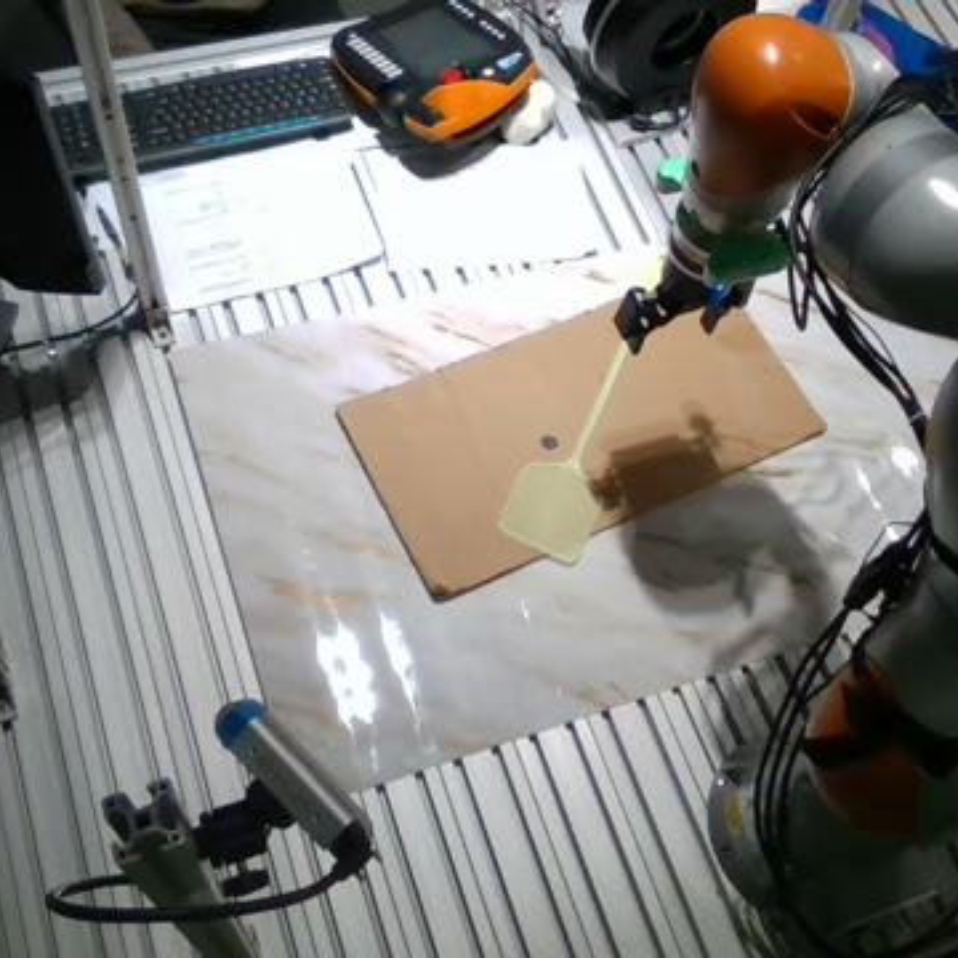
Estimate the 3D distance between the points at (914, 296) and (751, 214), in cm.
26.2
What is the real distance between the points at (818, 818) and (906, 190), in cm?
51.0
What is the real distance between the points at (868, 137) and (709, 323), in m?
0.467
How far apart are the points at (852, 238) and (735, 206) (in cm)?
21.7
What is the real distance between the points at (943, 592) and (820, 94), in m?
0.403
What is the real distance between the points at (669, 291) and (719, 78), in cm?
29.1
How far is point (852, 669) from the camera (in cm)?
96.6
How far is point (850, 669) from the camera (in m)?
0.969
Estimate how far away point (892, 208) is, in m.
0.843
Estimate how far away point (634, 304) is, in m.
1.244
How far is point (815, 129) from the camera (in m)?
0.977
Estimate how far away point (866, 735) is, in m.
0.945
